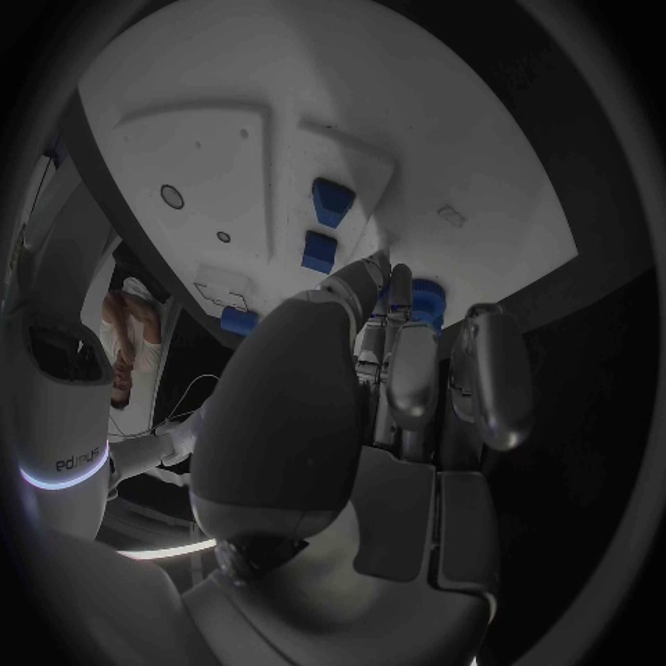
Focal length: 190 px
[INFO] pixel <233, 201> distance from lens (cm): 11
[INFO] depth to pixel <422, 292> (cm): 16
[INFO] pixel <290, 253> distance to camera (cm): 15
[INFO] pixel <208, 292> camera distance (cm): 21
